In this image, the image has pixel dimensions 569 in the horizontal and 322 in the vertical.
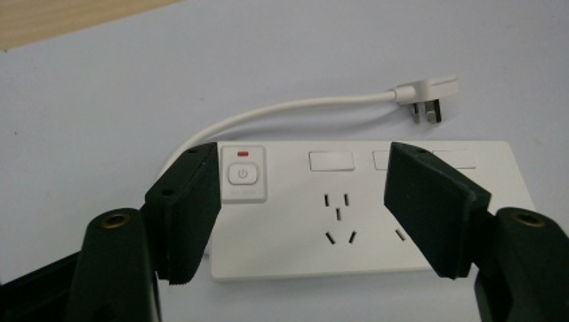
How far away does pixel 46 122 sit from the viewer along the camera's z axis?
210 millimetres

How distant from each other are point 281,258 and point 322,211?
0.123 ft

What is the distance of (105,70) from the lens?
0.233 m

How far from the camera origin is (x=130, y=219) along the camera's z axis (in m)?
0.070

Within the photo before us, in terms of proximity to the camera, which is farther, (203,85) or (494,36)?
(494,36)

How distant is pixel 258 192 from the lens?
0.178 meters

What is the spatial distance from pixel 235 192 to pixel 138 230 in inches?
4.32

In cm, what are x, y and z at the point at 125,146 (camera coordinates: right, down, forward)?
(-11.5, -1.0, 20.9)

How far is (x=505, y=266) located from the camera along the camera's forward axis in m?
0.062

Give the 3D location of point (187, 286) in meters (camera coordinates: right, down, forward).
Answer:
(-0.060, 0.077, 0.177)

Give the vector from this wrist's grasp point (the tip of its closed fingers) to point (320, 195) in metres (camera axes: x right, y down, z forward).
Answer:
(0.012, 0.019, 0.071)

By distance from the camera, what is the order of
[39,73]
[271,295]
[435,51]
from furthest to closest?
[435,51] > [39,73] > [271,295]

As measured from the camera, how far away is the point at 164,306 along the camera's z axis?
0.172 metres

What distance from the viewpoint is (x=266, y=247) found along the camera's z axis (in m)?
0.168

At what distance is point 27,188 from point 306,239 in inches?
7.32

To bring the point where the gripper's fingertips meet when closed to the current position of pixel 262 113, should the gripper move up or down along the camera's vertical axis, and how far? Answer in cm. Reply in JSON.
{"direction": "up", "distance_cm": 3.6}

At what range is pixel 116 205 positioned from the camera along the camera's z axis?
0.629ft

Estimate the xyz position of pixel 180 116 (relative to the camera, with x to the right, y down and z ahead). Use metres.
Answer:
(-0.080, -0.035, 0.223)

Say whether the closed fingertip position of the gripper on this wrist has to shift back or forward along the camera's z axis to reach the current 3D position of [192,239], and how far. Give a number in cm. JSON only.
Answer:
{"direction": "back", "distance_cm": 3.2}

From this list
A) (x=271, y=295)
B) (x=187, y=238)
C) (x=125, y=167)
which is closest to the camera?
(x=187, y=238)

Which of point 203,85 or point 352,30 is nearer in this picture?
point 203,85

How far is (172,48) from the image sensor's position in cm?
24.8

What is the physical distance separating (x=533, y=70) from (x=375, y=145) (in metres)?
0.209

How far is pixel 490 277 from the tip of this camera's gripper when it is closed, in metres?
0.063

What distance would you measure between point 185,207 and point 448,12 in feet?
1.123

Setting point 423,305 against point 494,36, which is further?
point 494,36

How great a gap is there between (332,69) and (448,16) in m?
0.151
